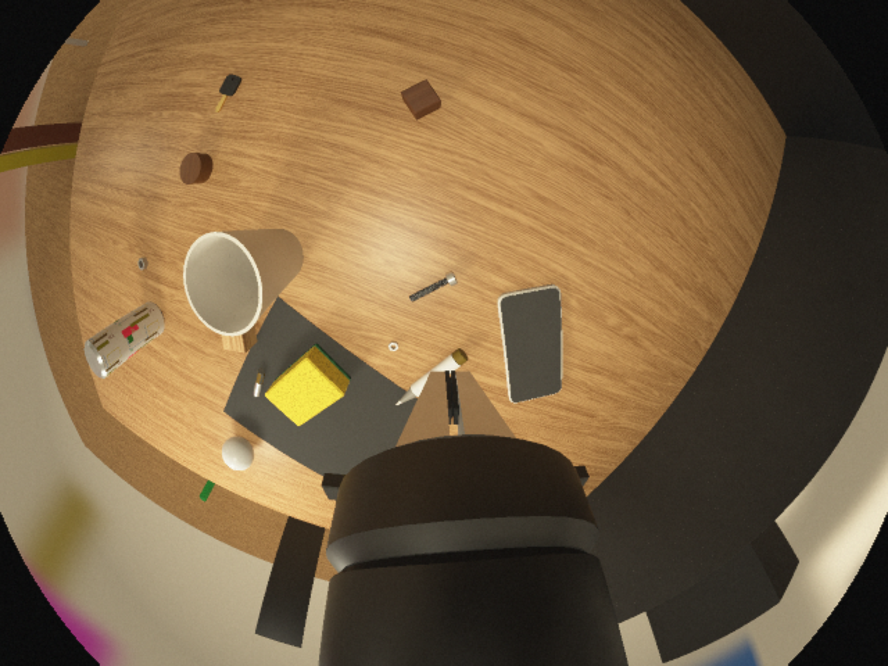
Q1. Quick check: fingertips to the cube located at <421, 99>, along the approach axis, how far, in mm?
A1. 158 millimeters

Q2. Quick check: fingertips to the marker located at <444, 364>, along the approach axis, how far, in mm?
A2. 154 millimeters

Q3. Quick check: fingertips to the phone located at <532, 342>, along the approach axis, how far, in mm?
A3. 162 millimeters

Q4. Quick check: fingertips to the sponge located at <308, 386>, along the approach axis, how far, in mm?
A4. 131 millimeters

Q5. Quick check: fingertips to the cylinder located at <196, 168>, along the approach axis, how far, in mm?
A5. 160 millimeters

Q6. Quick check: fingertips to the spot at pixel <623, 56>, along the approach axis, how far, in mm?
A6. 190 millimeters

